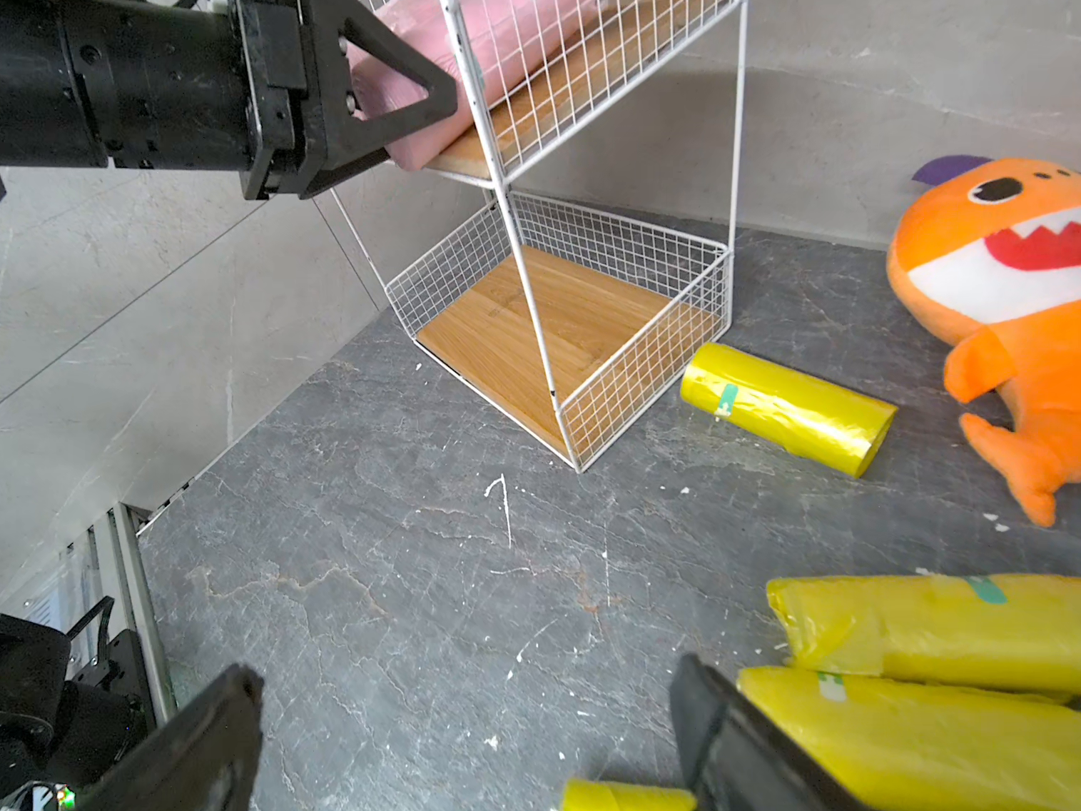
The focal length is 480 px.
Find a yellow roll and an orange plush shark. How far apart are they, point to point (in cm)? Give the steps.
Yellow roll: pixel (827, 423), depth ≈ 31.8 cm
Orange plush shark: pixel (1017, 272), depth ≈ 29.3 cm
Gap in the image plane ≈ 13.1 cm
Depth gap = 31.8 − 29.3 = 2.5 cm
Straight-line distance = √(gap in the image plane² + depth gap²) = √(13.1² + 2.5²) = 13.3 cm
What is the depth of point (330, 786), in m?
0.333
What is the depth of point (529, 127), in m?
0.246
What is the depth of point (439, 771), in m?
0.314
